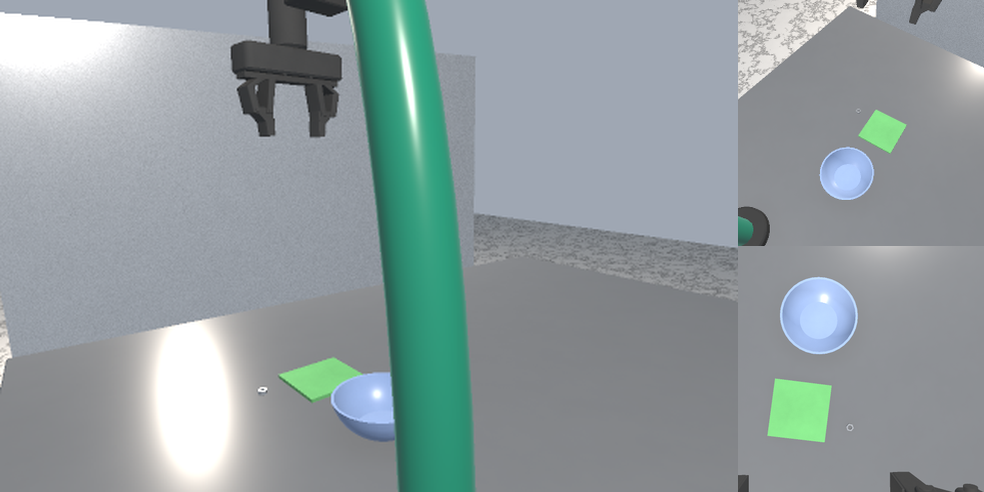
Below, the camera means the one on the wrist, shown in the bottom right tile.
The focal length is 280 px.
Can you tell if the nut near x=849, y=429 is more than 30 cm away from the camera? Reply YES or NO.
YES

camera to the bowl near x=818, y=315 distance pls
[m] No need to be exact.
0.41

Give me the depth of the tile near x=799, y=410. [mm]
399

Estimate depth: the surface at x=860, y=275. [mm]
426

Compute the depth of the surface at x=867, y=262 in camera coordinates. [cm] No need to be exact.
43

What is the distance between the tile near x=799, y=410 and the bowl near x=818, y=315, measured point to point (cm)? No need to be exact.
14

